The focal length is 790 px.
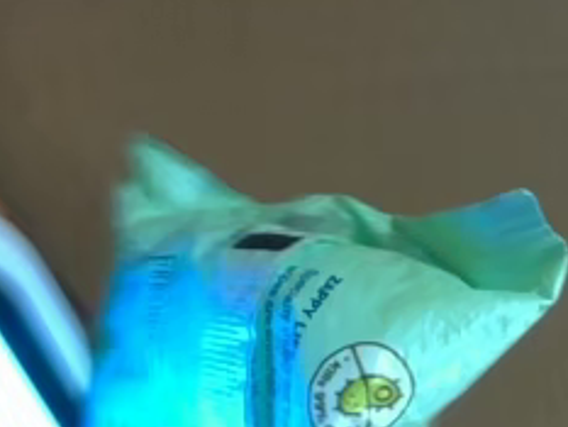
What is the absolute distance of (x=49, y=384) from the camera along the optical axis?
0.123m

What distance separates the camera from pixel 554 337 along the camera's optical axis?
8.79 inches

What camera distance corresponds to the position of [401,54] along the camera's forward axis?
0.185 meters

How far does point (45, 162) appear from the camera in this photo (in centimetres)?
23.6

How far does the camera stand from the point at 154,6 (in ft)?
0.641

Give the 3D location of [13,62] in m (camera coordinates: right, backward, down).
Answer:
(-0.073, -0.217, -0.041)

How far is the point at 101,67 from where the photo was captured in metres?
0.210

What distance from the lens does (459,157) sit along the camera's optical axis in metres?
0.197

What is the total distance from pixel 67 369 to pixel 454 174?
0.114 m

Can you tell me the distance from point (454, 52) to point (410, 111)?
19 mm

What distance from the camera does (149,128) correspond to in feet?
0.715

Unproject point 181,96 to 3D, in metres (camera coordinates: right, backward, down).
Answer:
(-0.027, -0.209, -0.030)

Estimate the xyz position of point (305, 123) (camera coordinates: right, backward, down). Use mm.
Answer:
(6, -203, -23)

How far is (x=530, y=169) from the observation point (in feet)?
0.637
